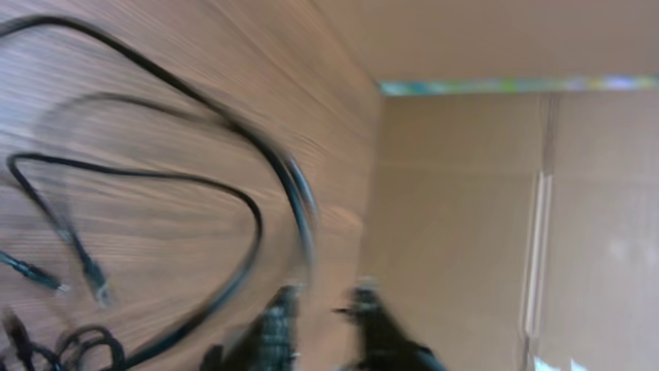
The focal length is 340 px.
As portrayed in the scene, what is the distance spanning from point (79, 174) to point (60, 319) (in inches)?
5.47

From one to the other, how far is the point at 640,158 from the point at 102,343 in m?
1.02

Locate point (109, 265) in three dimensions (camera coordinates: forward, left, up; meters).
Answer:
(0.350, 0.234, -0.084)

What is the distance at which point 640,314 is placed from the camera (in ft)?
2.25

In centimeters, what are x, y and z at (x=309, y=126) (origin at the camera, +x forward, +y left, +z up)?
(67.1, 4.3, 11.9)

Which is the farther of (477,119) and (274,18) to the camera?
(477,119)

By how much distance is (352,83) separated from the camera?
32.82 inches

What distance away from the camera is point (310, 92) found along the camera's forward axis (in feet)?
2.18

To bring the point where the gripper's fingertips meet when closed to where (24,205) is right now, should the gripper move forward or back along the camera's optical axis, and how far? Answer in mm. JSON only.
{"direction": "forward", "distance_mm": 188}

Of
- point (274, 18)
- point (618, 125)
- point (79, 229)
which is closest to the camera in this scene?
point (79, 229)

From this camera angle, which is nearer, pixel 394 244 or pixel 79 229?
pixel 79 229

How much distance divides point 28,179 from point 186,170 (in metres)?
0.16

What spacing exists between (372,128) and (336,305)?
0.50 m

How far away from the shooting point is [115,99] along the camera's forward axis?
0.34 meters

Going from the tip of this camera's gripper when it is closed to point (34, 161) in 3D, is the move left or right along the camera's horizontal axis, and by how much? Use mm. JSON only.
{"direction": "left", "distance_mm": 255}

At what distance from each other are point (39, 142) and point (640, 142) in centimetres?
103.5

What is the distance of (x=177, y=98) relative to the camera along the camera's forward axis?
0.41 meters

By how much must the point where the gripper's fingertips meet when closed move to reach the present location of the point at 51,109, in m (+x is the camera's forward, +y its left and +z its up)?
(0.199, 0.247, 0.101)

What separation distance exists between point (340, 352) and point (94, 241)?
2.443 ft

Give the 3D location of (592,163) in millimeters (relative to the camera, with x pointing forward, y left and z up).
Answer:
(762, -601, 52)

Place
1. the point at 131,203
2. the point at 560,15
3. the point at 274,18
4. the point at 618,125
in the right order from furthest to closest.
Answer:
the point at 618,125, the point at 560,15, the point at 274,18, the point at 131,203

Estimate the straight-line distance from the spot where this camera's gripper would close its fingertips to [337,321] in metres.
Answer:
0.84

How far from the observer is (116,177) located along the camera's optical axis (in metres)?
0.35

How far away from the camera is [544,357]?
750 mm

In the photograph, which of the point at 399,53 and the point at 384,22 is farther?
the point at 399,53

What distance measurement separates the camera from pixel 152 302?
1.306 ft

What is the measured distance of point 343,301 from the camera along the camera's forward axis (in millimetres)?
898
